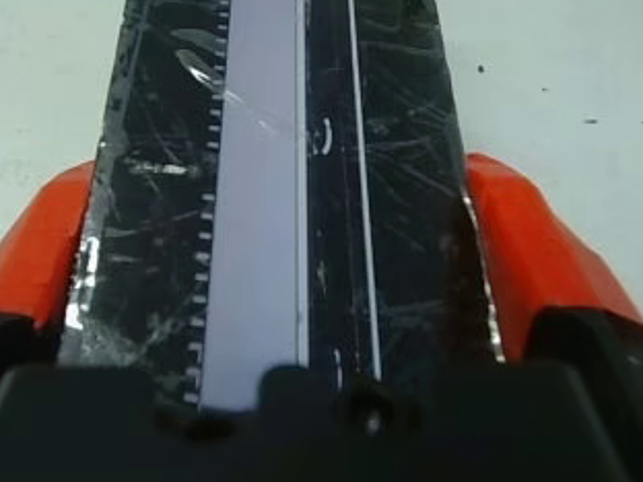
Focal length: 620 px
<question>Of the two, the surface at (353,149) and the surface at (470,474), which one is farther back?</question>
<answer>The surface at (353,149)</answer>
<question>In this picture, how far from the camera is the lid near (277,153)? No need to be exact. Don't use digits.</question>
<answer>Eleven centimetres</answer>
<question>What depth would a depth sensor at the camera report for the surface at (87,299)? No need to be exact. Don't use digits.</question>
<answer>Nine centimetres</answer>
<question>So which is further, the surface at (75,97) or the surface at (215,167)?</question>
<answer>The surface at (75,97)</answer>
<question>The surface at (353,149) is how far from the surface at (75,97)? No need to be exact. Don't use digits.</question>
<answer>Seven centimetres</answer>
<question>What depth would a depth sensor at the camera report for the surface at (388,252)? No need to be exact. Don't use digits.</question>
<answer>Ten centimetres</answer>
